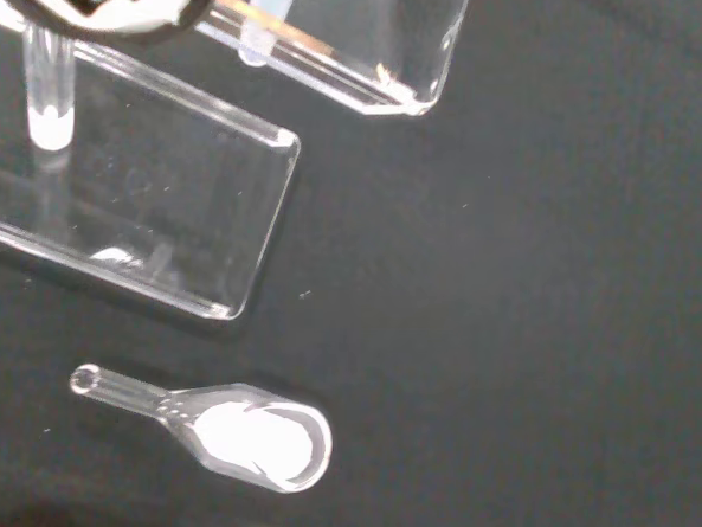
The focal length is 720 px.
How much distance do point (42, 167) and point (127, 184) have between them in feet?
0.111

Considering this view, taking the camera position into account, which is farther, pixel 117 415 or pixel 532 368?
pixel 532 368

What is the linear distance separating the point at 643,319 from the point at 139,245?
0.276 metres

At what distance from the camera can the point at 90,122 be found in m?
0.320

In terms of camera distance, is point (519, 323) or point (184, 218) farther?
point (519, 323)

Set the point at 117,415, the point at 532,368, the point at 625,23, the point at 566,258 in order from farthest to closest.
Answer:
the point at 625,23 > the point at 566,258 > the point at 532,368 > the point at 117,415

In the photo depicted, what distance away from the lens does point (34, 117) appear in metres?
0.308

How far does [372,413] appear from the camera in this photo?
13.10 inches

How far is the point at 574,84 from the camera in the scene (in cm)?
43.5

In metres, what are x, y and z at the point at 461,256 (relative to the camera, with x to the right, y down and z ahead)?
(0.057, -0.004, 0.373)

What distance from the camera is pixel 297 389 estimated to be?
32.3 cm

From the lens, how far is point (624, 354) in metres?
0.397

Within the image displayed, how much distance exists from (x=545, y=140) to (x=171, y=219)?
0.717ft

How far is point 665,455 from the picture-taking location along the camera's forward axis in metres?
0.389

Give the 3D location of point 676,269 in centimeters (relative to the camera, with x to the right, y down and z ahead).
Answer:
(19.2, 0.4, 42.7)

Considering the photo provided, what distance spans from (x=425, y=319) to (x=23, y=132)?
19.8 centimetres

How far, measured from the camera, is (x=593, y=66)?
444 millimetres

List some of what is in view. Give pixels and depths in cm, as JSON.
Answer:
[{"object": "scoop", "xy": [237, 431], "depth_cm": 30.0}]
